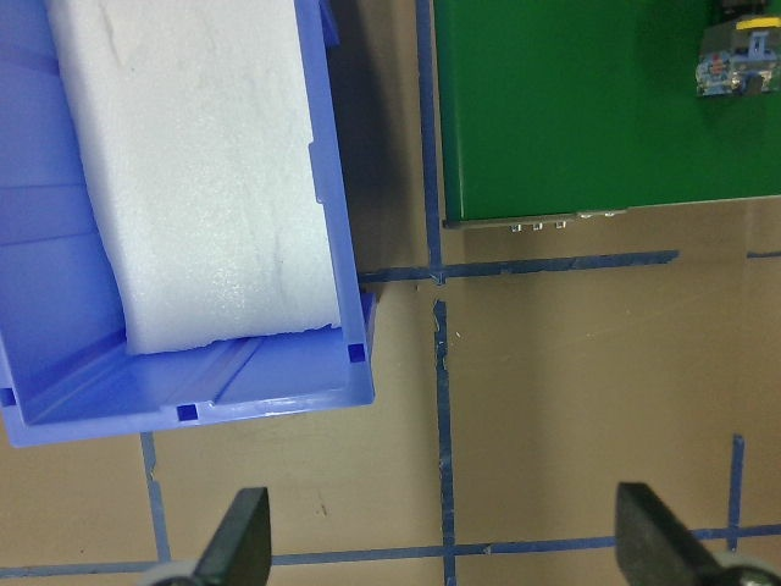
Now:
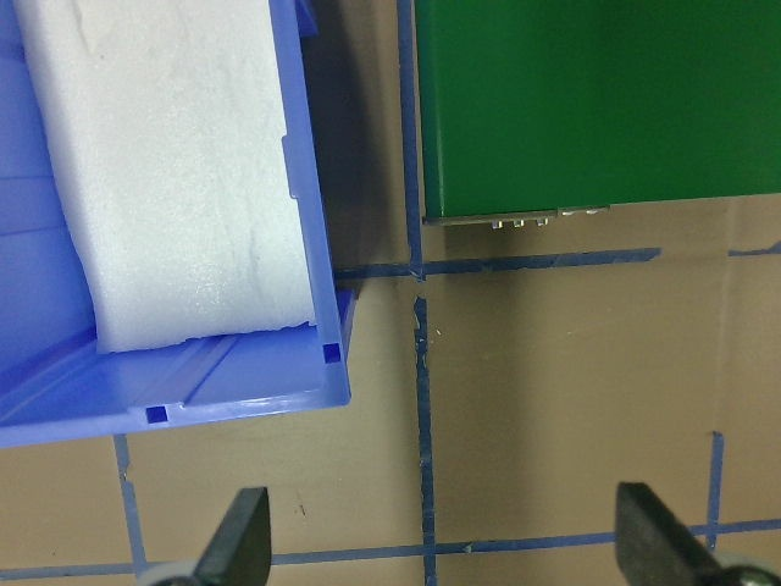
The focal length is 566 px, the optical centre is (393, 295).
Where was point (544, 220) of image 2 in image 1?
[563, 223]
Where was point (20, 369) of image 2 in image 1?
[55, 369]
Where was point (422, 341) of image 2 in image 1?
[442, 343]
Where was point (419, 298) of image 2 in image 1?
[438, 301]
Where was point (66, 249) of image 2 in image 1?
[97, 254]
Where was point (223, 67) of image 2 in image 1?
[249, 77]
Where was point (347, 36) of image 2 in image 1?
[368, 45]
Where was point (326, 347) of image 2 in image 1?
[351, 347]
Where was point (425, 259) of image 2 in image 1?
[444, 262]
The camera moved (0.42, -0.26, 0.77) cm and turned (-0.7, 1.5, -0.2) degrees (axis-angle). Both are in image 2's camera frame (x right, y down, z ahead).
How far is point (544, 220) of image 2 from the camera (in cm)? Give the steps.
Same point in image 1: (563, 223)
Lens distortion: small
With the camera's turn undone = (563, 223) rotated by (0.7, -1.5, 0.2) degrees = (547, 217)
Parallax in x = 547 - 544 = 3 px, too small to triangulate
Depth by eye: about 34.6 cm
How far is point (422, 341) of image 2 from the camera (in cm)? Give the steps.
Same point in image 1: (442, 343)
Lens distortion: small
With the camera's turn undone = (442, 343) rotated by (0.7, -1.5, 0.2) degrees = (427, 336)
Parallax in x = 427 - 422 = 5 px, too small to triangulate
Depth by eye: about 43.3 cm
